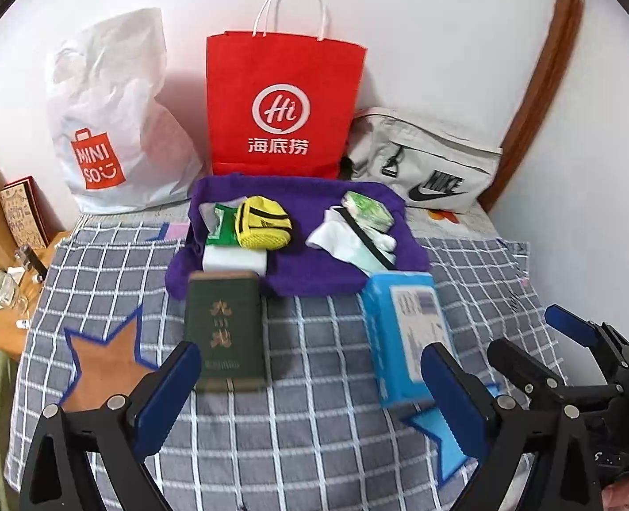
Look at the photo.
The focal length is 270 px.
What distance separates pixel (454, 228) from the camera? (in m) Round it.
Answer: It's roughly 0.51 meters from the lens.
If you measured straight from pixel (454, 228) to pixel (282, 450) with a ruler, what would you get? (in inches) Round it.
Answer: Around 20 inches.
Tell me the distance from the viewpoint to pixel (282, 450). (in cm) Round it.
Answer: 22 centimeters, roughly.
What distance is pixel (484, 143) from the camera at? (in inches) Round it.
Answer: I'd estimate 18 inches.
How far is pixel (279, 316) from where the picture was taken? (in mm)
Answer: I'd estimate 325 millimeters.
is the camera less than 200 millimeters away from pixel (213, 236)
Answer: no
